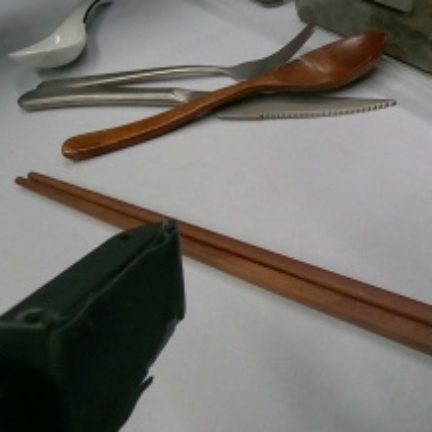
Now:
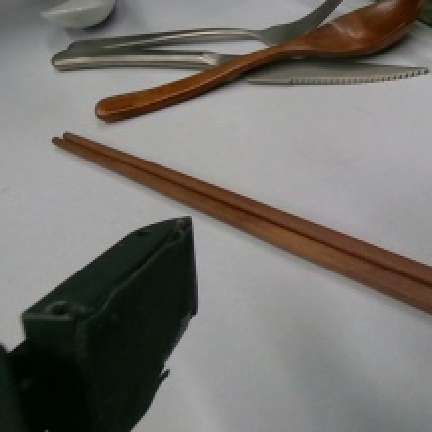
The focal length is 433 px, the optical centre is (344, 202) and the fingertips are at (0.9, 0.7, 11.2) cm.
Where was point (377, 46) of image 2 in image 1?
[345, 80]
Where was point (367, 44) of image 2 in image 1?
[336, 78]
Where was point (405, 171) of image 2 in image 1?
[375, 201]
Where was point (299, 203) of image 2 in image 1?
[269, 236]
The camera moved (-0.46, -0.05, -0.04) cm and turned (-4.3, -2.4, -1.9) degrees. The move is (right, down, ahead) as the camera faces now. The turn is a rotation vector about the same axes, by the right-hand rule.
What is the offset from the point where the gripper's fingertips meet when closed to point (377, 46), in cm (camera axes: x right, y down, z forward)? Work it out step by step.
In image 1: (345, 80)
Lens distortion: small
Corrected for the turn = (345, 80) rotated by (4.3, 2.4, 1.9) degrees = (368, 44)
Parallax in x = 368 - 377 = -9 px, too small to triangulate
Estimated depth ≈ 22.6 cm
Right of the camera = (x - centre x) * depth / focal length = (377 - 344) * 22.6 / 433 = 1.7 cm
Down from the camera = (y - centre y) * depth / focal length = (46 - 202) * 22.6 / 433 = -8.1 cm
From the fingertips = (right, down, depth) - fingertips = (1.7, -8.1, 22.6) - (0.9, 0.7, 11.2) = (0.8, -8.8, 11.4) cm
Is that point where the fingertips would close? no
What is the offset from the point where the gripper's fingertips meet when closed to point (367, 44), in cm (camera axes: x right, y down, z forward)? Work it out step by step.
In image 1: (336, 78)
Lens distortion: small
Corrected for the turn = (336, 78) rotated by (4.3, 2.4, 1.9) degrees = (359, 42)
Parallax in x = 359 - 367 = -8 px, too small to triangulate
Estimated depth ≈ 22.4 cm
Right of the camera = (x - centre x) * depth / focal length = (367 - 344) * 22.4 / 433 = 1.2 cm
Down from the camera = (y - centre y) * depth / focal length = (44 - 202) * 22.4 / 433 = -8.2 cm
From the fingertips = (right, down, depth) - fingertips = (1.2, -8.2, 22.4) - (0.9, 0.7, 11.2) = (0.3, -8.9, 11.2) cm
Is that point where the fingertips would close? no
